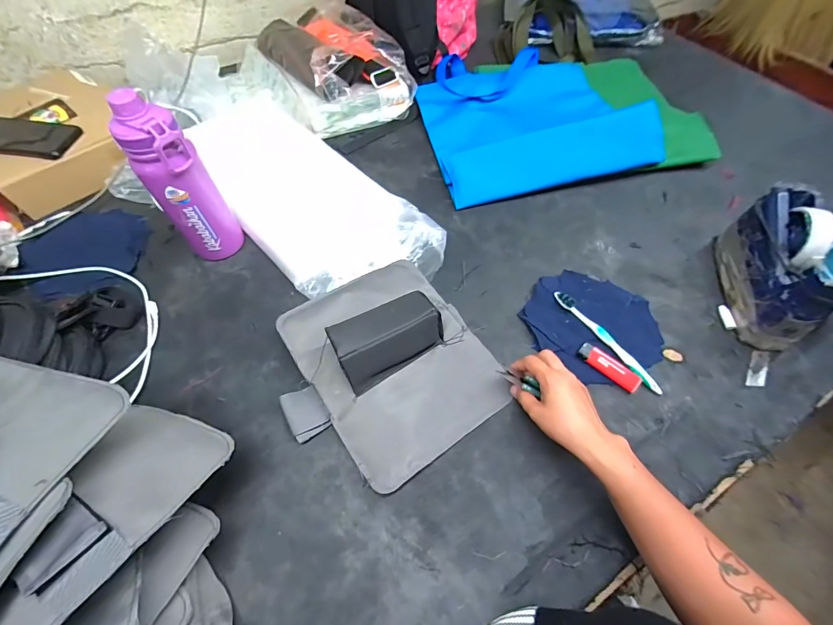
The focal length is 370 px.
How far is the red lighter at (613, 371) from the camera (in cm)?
48.0
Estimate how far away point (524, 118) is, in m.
0.69
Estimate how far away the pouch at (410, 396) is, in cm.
46.3
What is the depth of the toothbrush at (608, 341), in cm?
49.8
